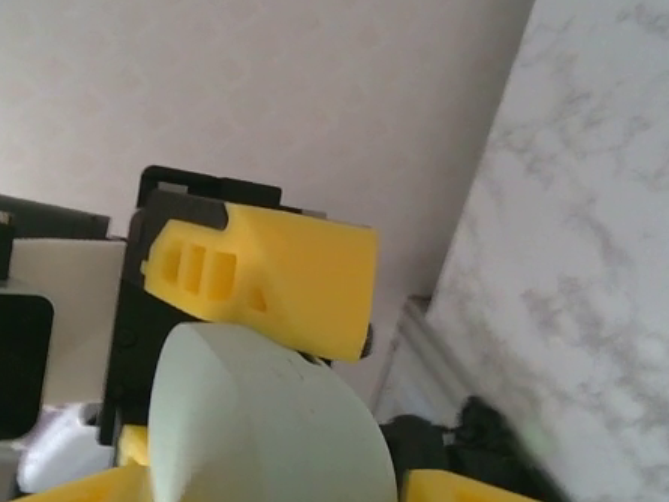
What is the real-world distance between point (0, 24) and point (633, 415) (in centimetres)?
67.8

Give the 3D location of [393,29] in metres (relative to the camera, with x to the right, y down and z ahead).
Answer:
(0.066, -0.256, 0.701)

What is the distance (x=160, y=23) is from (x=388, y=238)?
0.384m

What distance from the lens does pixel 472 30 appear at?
72.7 cm

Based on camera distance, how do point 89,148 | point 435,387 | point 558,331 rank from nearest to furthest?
point 558,331, point 89,148, point 435,387

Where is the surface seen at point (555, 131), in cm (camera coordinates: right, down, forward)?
(21.2, -11.5, 60.0)

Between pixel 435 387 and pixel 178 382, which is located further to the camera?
pixel 435 387

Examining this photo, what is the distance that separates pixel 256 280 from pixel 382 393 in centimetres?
79.2

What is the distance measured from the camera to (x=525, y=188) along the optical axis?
0.632 m

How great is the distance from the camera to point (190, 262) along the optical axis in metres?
0.129

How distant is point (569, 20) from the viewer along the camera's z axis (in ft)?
1.995

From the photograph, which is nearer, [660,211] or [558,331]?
[660,211]

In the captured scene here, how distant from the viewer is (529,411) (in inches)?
22.35

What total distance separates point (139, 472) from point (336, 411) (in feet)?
0.099

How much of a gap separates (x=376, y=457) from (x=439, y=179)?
2.366 ft

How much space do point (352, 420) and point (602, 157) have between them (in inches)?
20.16

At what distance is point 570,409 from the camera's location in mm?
519

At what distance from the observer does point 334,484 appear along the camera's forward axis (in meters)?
0.081

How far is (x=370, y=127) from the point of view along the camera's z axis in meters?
0.735

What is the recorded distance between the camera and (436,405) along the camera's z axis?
72.4cm

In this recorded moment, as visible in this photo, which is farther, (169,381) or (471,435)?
(471,435)

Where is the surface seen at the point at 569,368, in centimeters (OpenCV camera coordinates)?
(20.1, 10.2, 52.9)

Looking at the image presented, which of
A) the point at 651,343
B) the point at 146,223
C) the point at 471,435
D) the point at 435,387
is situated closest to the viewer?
the point at 146,223
